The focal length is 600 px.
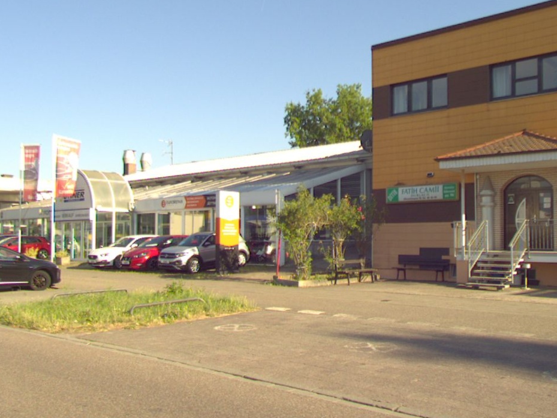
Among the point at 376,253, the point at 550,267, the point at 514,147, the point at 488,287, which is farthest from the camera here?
the point at 376,253

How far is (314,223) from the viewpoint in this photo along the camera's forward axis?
20.1 m

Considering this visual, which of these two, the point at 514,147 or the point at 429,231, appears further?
the point at 429,231

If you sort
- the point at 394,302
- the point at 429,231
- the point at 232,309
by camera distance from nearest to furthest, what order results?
the point at 232,309, the point at 394,302, the point at 429,231

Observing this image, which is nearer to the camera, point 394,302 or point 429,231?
point 394,302

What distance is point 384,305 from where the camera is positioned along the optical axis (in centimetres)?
1223

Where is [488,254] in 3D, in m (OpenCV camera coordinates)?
(6.55, 1.38, 18.43)

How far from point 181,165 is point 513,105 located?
93.5ft

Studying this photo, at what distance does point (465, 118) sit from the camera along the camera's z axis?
20844mm

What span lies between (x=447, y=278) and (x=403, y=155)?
520 centimetres

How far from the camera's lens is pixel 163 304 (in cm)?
1151

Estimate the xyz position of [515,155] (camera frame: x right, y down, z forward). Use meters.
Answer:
(7.13, -1.57, 17.81)

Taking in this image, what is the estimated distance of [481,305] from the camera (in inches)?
474

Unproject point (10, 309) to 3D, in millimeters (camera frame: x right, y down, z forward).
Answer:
(-5032, 1838, 11355)

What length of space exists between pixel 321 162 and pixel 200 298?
21.2 m

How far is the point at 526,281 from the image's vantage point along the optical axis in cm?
1819

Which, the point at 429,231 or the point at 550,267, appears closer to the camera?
the point at 550,267

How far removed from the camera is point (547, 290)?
15.6 m

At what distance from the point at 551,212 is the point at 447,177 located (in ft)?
12.0

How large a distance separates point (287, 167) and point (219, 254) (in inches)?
466

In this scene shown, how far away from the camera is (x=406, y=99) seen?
22647 millimetres

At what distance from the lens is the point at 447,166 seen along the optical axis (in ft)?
69.8

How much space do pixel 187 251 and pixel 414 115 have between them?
10.1 m
